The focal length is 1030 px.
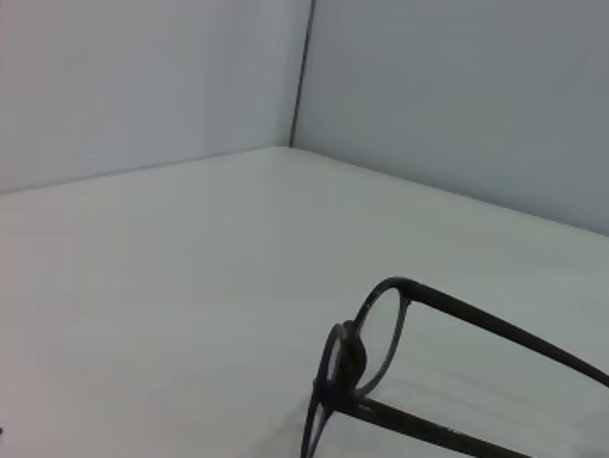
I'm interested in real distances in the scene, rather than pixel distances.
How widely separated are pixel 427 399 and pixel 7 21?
344 millimetres

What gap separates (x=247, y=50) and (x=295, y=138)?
138 millimetres

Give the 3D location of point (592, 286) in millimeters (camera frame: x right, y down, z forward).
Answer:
(205, 41, 727)

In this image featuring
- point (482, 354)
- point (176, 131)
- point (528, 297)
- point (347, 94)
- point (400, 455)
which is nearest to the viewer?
point (400, 455)

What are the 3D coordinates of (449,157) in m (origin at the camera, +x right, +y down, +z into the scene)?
(0.131, -0.065, 0.935)

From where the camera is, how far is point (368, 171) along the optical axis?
0.964 metres

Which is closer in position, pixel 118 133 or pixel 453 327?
pixel 453 327

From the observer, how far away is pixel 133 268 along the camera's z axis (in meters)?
0.597

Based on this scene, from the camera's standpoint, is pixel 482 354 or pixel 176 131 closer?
pixel 482 354

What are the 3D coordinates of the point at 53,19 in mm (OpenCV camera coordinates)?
(-156, -130, 674)

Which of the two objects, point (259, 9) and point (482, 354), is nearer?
point (482, 354)

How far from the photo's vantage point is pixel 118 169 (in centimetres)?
78.3

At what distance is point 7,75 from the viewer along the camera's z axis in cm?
65.3

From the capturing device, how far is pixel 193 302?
56.3 cm

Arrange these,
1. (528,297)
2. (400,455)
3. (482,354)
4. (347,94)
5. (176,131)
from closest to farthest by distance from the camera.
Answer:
(400,455)
(482,354)
(528,297)
(176,131)
(347,94)

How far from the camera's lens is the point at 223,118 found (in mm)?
894

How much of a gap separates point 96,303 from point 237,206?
0.242 m

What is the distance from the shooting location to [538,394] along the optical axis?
519 mm

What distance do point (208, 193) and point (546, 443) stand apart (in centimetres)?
39.3

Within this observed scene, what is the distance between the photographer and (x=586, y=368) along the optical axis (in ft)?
1.815

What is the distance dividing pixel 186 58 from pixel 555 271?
325 mm

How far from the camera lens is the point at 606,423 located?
49.7 centimetres

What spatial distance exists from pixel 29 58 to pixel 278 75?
1.067ft
